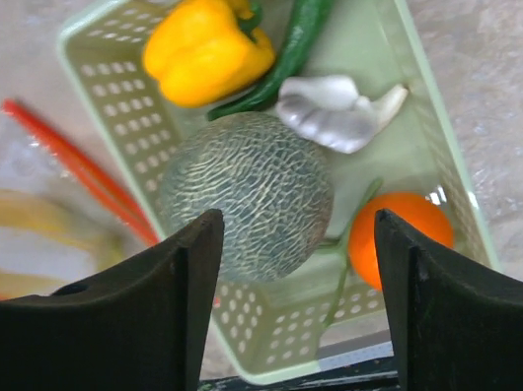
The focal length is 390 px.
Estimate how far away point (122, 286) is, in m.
0.077
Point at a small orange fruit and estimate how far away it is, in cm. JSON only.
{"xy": [420, 213], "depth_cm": 27.0}
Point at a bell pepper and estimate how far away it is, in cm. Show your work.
Position in the image: (208, 50)
Edges: (159, 83), (260, 11)
Span in the image = sqrt((260 - 159)^2 + (83 - 11)^2) = 124 px
Physical span: about 8.5 cm
Depth = focal length * physical span / span in the image = 390 * 8.5 / 124 = 26.7 cm
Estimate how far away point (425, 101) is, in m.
0.246
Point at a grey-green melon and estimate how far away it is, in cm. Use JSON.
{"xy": [246, 166], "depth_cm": 22.3}
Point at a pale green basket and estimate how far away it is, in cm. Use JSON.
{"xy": [269, 326], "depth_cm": 34.9}
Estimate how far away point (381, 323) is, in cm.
29.7
